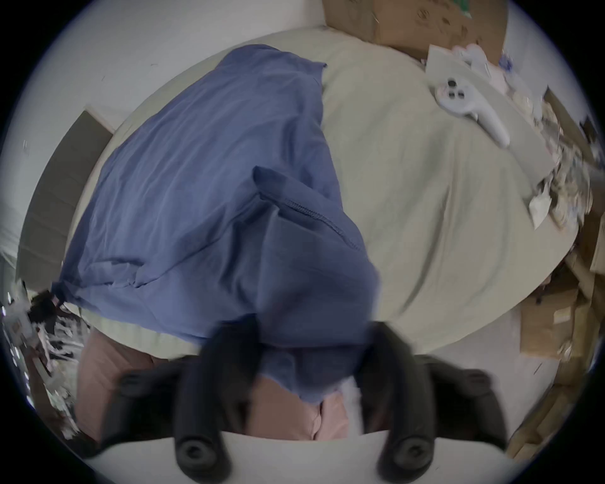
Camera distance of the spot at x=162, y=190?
16.8 centimeters
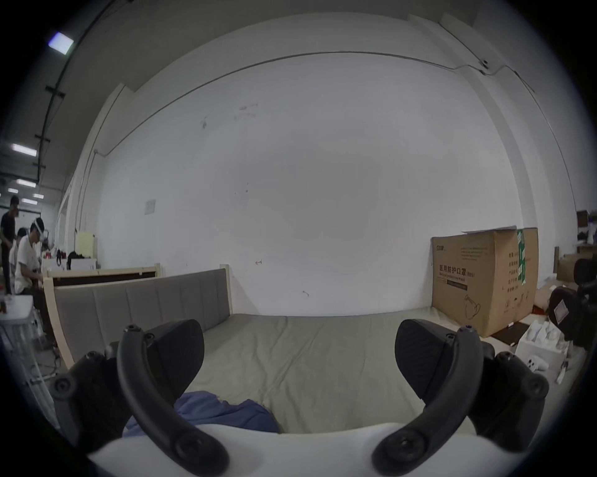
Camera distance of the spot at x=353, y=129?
116.9 centimeters
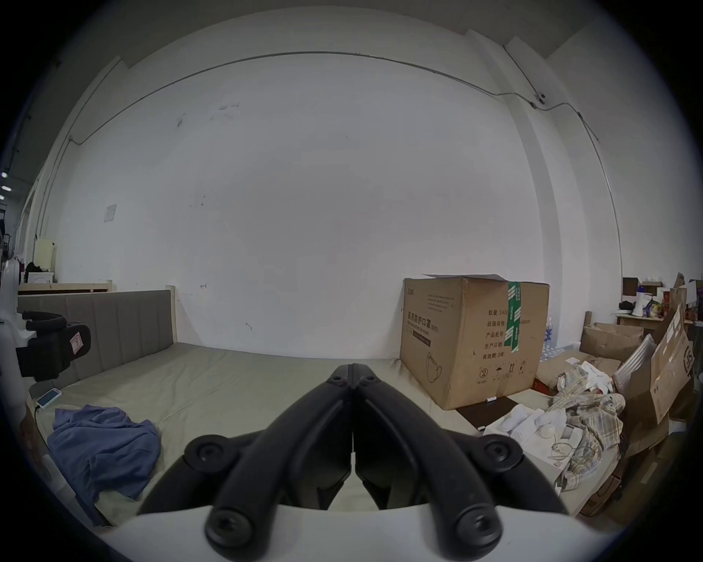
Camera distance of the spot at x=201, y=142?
110.1 centimeters
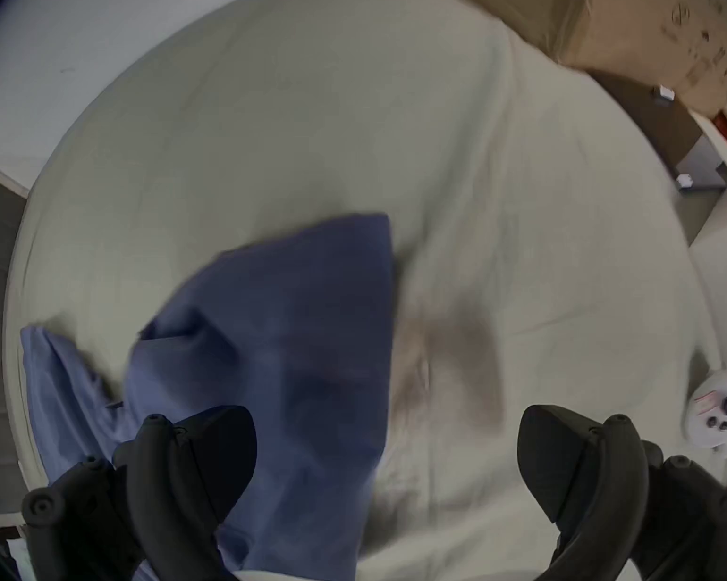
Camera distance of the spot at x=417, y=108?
13.7 centimeters
